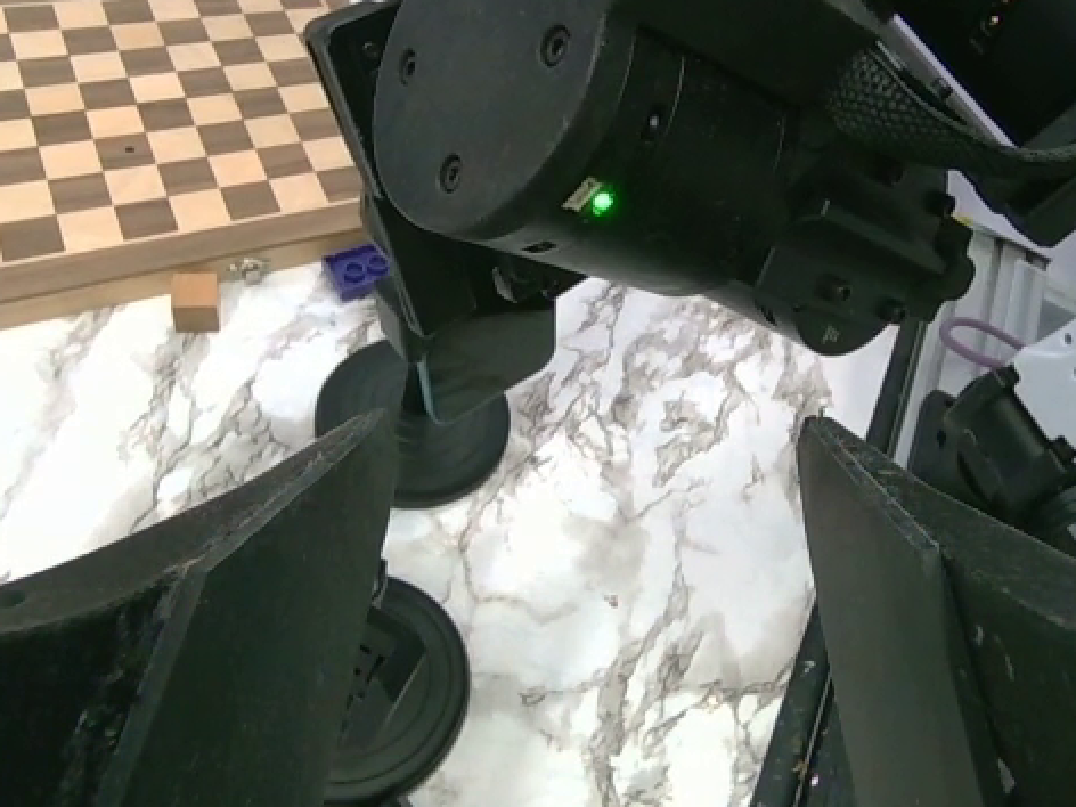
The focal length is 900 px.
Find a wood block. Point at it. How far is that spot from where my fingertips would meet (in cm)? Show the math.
Where the fingertips would meet: at (594, 440), depth: about 14.9 cm
Wood block: at (194, 288), depth: about 52.0 cm
Ahead = object depth - fingertip depth = 52.0 - 14.9 = 37.1 cm
Right of the fingertips: about -25.0 cm
Down from the fingertips: about -4.2 cm
Total distance = sqrt(ahead^2 + right^2 + down^2) = sqrt(37.1^2 + (-25.0)^2 + (-4.2)^2) = 44.9 cm
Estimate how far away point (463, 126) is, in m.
0.144
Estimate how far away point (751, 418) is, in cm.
60.0
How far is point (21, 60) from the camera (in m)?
0.592
